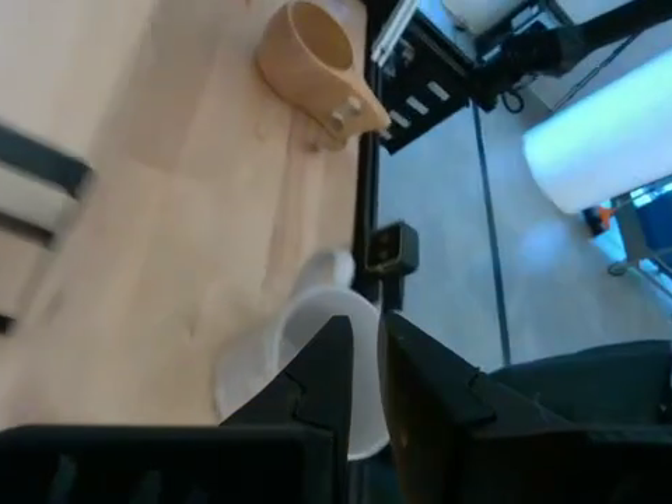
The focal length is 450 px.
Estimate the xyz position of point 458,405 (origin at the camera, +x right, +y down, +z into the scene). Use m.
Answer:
(0.017, 0.021, 0.064)

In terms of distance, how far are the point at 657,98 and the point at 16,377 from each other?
10.641 feet

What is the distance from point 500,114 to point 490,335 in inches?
72.65

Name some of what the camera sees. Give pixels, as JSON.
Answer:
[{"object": "grey mug", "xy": [296, 349]}]

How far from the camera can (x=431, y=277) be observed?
1.978 metres

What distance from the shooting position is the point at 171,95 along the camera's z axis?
0.376 m

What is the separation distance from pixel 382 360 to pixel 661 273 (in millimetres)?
4265

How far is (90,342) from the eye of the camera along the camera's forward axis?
0.879ft

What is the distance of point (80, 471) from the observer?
3.4 centimetres

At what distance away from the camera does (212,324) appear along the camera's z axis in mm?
328

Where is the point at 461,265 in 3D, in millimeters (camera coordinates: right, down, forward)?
(588, 63, 2172)

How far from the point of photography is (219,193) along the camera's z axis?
0.373m

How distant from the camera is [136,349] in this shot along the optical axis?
11.23 inches

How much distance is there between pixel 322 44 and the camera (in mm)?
474

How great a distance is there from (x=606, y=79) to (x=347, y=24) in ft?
11.324

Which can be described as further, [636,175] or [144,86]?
[636,175]

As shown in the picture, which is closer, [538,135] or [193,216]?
[193,216]

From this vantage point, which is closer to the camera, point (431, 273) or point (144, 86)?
point (144, 86)
